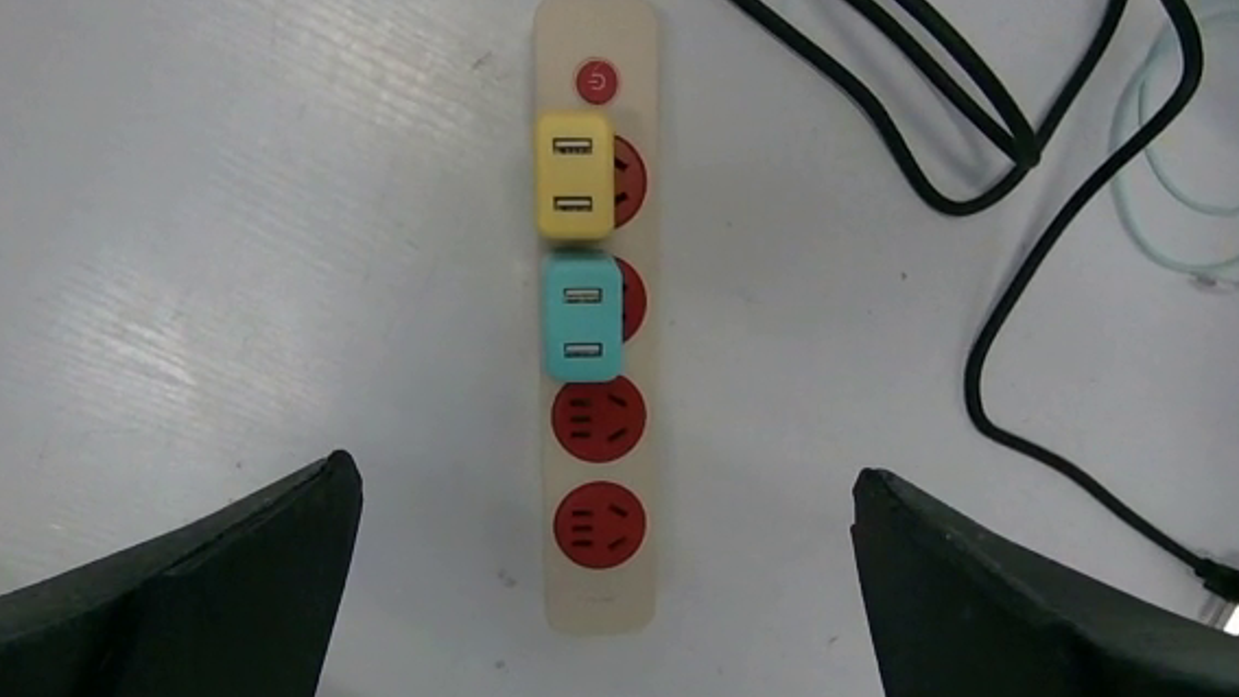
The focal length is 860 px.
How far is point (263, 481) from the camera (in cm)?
34.0
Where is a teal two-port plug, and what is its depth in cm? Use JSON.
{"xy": [582, 309], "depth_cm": 27.9}
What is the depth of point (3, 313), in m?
0.307
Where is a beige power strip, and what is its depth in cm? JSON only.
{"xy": [595, 38], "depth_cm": 31.0}
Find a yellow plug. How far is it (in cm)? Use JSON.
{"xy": [571, 140], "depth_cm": 26.9}
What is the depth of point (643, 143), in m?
0.319
